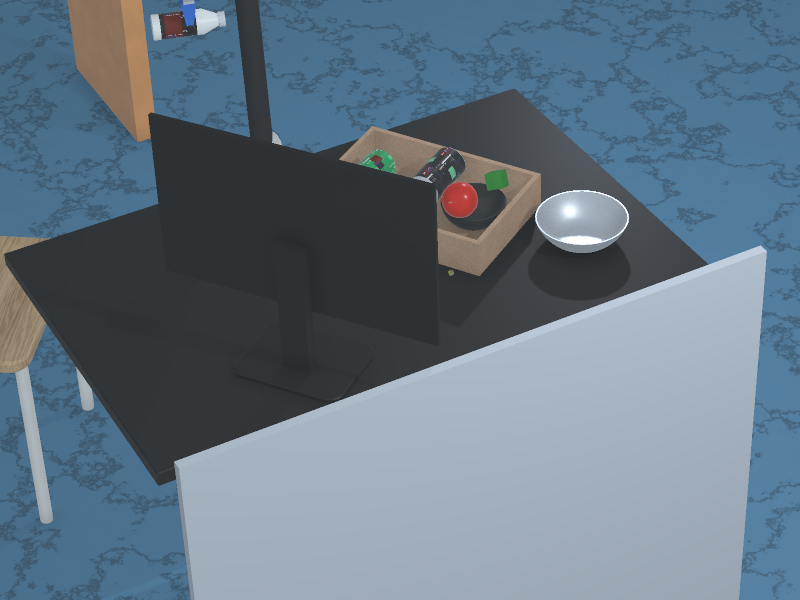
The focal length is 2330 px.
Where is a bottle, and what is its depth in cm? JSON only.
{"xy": [179, 26], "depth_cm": 459.3}
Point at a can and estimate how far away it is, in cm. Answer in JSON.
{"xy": [442, 169], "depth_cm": 454.2}
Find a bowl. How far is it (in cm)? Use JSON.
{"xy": [581, 220], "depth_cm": 454.4}
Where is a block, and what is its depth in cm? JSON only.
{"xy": [496, 179], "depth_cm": 453.0}
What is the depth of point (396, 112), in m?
6.315
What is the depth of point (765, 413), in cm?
528.2
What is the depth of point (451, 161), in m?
4.565
